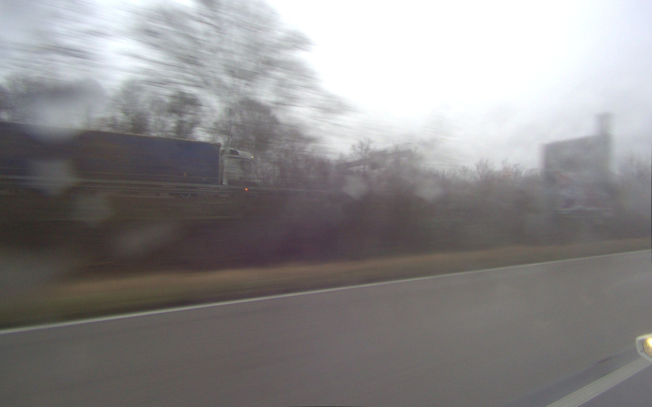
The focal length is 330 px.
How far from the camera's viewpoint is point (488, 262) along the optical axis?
867 cm

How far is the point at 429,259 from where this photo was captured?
8705 mm

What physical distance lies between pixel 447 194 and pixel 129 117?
13074mm

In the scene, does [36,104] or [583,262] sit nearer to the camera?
[583,262]

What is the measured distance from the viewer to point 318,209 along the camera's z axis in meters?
11.7

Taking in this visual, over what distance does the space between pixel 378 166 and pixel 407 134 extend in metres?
2.28

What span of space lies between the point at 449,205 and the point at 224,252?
10812 millimetres

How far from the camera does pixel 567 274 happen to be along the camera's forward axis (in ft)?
24.5

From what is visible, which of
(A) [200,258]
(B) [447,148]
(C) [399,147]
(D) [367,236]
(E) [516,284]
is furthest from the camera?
(C) [399,147]

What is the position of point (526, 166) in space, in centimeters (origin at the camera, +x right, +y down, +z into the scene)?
(1873, -358, 3167)

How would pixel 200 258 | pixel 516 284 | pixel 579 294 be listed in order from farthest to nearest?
1. pixel 200 258
2. pixel 516 284
3. pixel 579 294

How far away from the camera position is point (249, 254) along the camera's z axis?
10.2 metres

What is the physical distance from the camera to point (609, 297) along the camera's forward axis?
575cm

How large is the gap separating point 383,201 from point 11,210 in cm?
1216

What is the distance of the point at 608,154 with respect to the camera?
15.7m

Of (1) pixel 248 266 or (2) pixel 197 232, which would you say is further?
(2) pixel 197 232

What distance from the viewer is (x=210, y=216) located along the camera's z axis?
10.6 m

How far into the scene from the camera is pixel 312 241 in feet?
38.6

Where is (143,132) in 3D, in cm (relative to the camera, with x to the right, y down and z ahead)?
(-610, -234, 1104)

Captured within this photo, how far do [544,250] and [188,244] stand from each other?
11397 mm

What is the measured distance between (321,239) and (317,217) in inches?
28.8

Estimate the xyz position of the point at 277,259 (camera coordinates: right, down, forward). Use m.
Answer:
(-1.60, 1.64, 10.59)

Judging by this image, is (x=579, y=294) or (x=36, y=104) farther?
(x=36, y=104)
